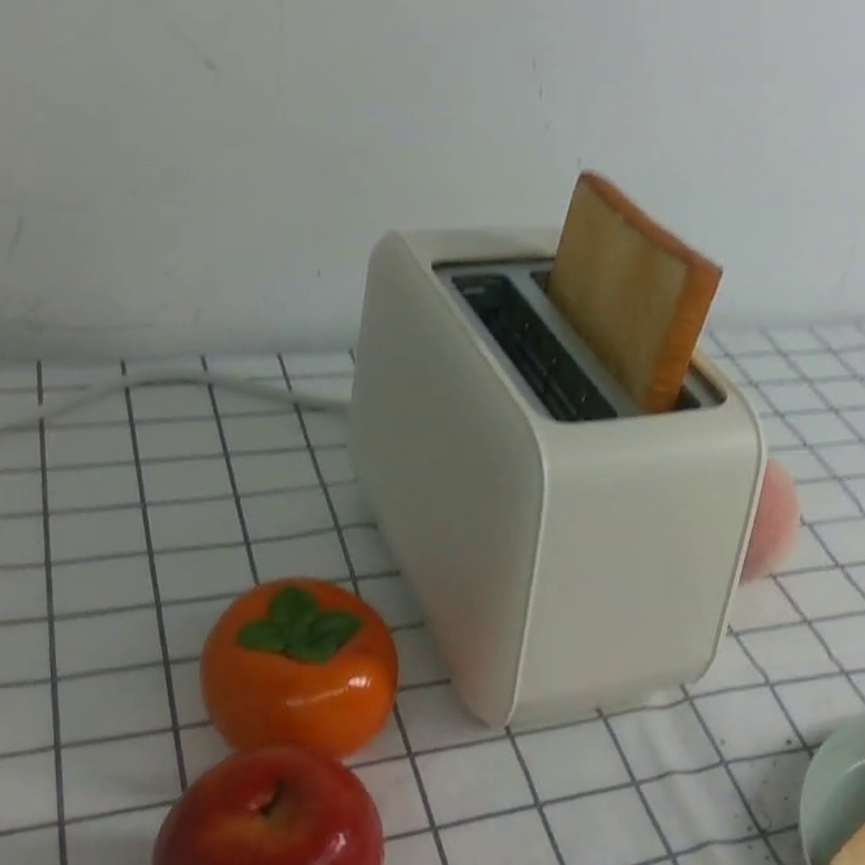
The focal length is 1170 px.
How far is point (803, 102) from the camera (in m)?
0.831
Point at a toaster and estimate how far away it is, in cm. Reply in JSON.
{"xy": [551, 536], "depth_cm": 47.0}
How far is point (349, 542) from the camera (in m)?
0.638
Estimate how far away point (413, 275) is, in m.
0.545
